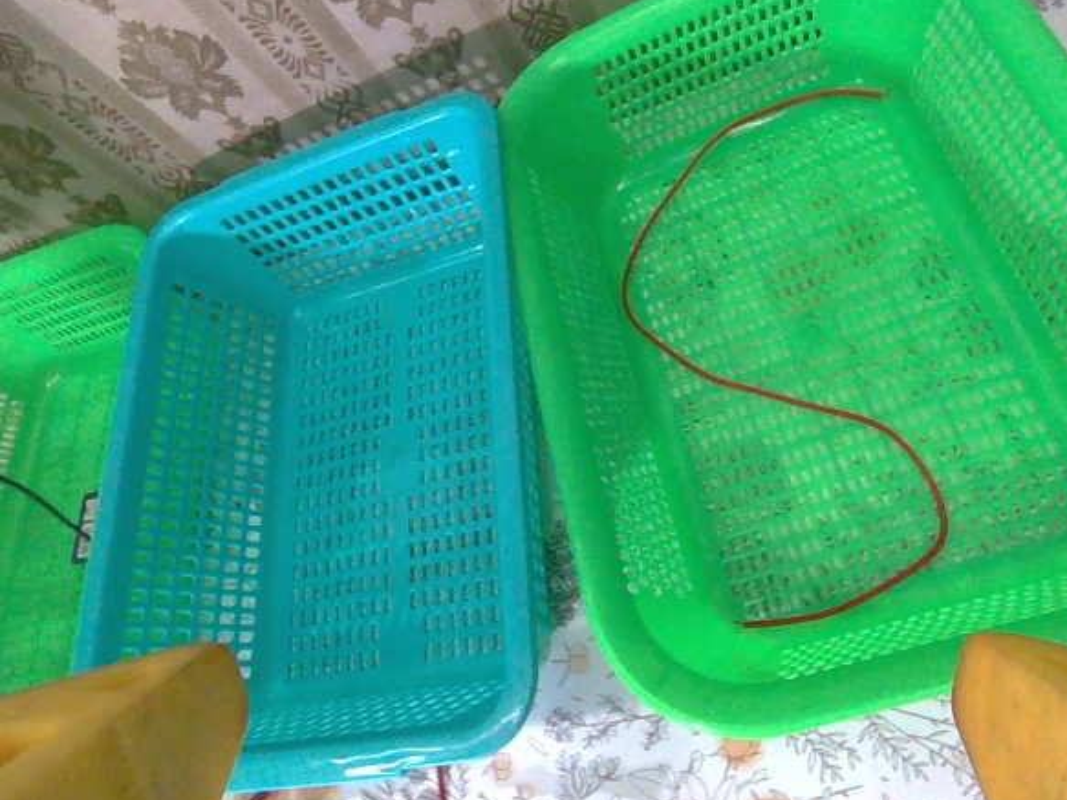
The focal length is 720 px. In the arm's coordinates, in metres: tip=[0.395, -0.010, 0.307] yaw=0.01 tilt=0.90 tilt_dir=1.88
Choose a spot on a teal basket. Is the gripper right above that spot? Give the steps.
Teal basket: at (323, 509)
Where the gripper would land: (779, 691)
Offset right in the image ≈ -0.293 m
Offset up in the image ≈ 0.120 m
Image right, in the arm's axes = (cos(yaw), sin(yaw)) = (cos(0.01), sin(0.01)) = (1.000, 0.010)
Image up, in the arm's axes = (-sin(yaw), cos(yaw)) = (-0.010, 1.000)
Move = offset right × image right + offset up × image up = -0.293 × (1.000, 0.010) + 0.120 × (-0.010, 1.000) = (-0.294, 0.117) m
Target = tip + move = (0.395, -0.010) + (-0.294, 0.117) = (0.101, 0.107) m
Distance to move = √((-0.294)² + 0.117²) = 0.316 m
Lined up (within 0.02 m)? 0.316 ≥ 0.02, so no
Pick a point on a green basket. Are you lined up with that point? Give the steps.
Green basket: at (937, 259)
Where the gripper would land: (779, 691)
Offset right in the image ≈ 0.102 m
Offset up in the image ≈ 0.218 m
Image right, in the arm's axes = (cos(yaw), sin(yaw)) = (cos(0.01), sin(0.01)) = (1.000, 0.010)
Image up, in the arm's axes = (-sin(yaw), cos(yaw)) = (-0.010, 1.000)
Move = offset right × image right + offset up × image up = 0.102 × (1.000, 0.010) + 0.218 × (-0.010, 1.000) = (0.100, 0.219) m
Target = tip + move = (0.395, -0.010) + (0.100, 0.219) = (0.495, 0.209) m
Distance to move = √(0.100² + 0.219²) = 0.241 m
Lined up (within 0.02 m)? 0.241 ≥ 0.02, so no
